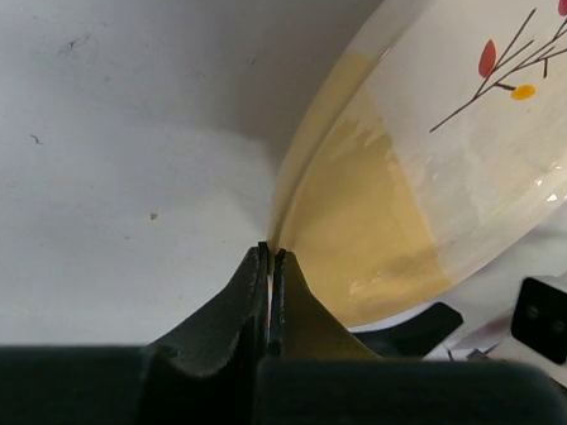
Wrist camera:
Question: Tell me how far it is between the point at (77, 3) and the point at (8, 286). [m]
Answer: 0.125 m

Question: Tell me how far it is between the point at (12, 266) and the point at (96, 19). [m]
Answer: 0.109 m

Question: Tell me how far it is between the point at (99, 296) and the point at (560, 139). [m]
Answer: 0.216 m

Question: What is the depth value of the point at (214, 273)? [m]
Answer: 0.235 m

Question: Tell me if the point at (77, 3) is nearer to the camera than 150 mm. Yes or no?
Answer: yes

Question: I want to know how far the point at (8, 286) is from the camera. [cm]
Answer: 19.6 cm

